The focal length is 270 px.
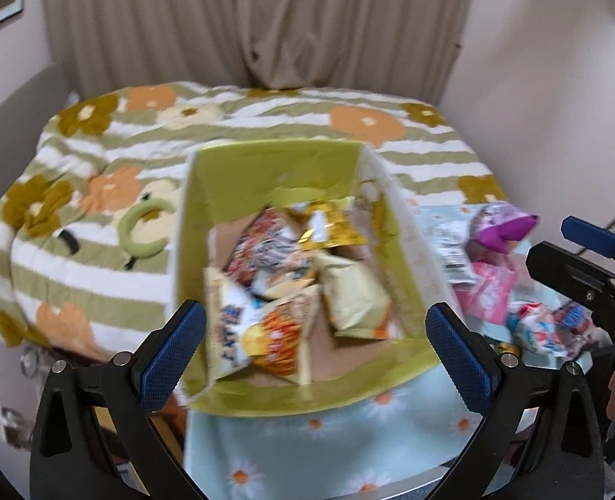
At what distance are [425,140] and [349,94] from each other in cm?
46.8

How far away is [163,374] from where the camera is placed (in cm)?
7.2

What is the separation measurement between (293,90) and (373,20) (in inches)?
22.55

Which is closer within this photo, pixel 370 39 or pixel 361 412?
pixel 361 412

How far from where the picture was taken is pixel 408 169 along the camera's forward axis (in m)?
0.845

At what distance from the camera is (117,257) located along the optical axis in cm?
57.2

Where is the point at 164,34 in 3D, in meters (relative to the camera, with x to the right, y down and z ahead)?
(-0.699, -0.997, 0.804)

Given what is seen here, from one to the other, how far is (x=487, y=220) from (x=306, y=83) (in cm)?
114.7

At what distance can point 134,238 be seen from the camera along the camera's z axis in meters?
0.611

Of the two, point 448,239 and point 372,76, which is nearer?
point 448,239

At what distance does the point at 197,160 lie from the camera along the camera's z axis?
1.067 ft

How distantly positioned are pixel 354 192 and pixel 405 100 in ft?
3.679

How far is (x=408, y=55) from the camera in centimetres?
107.7

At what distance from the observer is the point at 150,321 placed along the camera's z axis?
1.713 ft

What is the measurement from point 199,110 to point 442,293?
1041 millimetres

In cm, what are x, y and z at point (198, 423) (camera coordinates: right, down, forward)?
(-11.4, 18.3, 21.7)

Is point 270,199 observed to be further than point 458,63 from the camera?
No

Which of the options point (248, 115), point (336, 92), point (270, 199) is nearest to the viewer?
point (270, 199)

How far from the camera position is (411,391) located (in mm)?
298

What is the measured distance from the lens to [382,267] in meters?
0.363

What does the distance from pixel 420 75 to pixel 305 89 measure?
70.0cm

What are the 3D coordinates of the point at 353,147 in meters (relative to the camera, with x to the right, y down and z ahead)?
(0.069, -0.154, 0.374)

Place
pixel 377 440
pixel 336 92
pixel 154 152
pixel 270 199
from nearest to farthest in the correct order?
pixel 377 440, pixel 270 199, pixel 154 152, pixel 336 92
